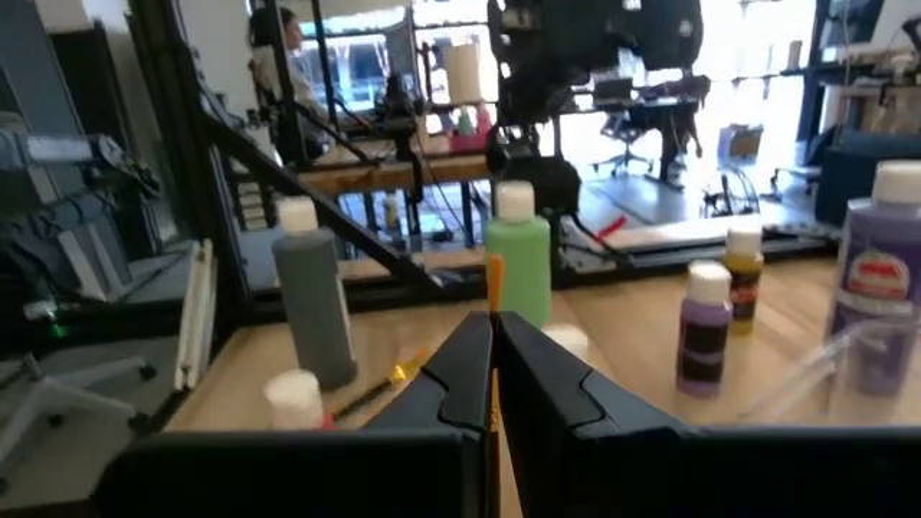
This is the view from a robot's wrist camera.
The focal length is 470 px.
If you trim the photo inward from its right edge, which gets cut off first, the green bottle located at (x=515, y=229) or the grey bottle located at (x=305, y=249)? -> The green bottle.
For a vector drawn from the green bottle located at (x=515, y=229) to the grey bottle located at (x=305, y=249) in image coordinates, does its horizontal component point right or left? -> Left.
